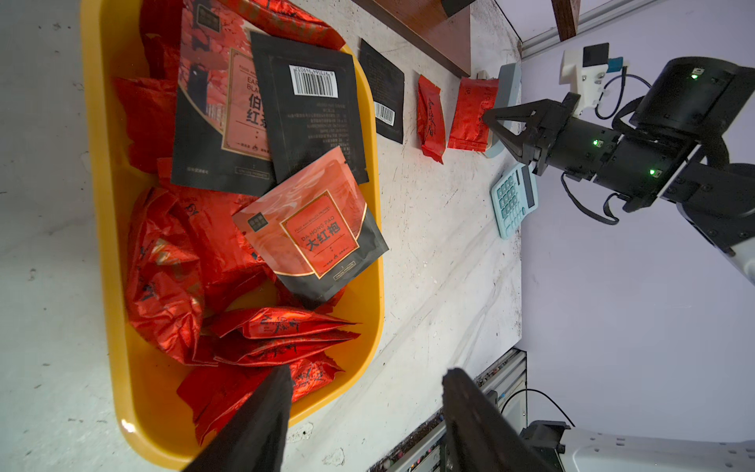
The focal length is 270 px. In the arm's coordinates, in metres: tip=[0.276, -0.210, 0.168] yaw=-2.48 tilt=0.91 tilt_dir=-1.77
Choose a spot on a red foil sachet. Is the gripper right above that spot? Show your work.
Red foil sachet: at (431, 125)
Spot straight below the gripper: (264, 330)
Gap right in the picture ~ 0.226 m
Gap up in the picture ~ 0.201 m
Picture right, in the arm's axes = (cos(yaw), sin(yaw)) = (cos(-2.48), sin(-2.48)) = (-0.789, -0.614)
Picture up, in the arm's axes = (-sin(yaw), cos(yaw)) = (0.614, -0.789)
Move = gap right * picture right + gap up * picture up = 0.226 * (-0.789, -0.614) + 0.201 * (0.614, -0.789) = (-0.055, -0.297) m
New position = tip + move = (0.276, -0.210) + (-0.055, -0.297) = (0.221, -0.507) m
Distance to move = sqrt((-0.055)**2 + (-0.297)**2) = 0.302 m
Lined up (within 0.02 m)? 0.302 >= 0.02, so no
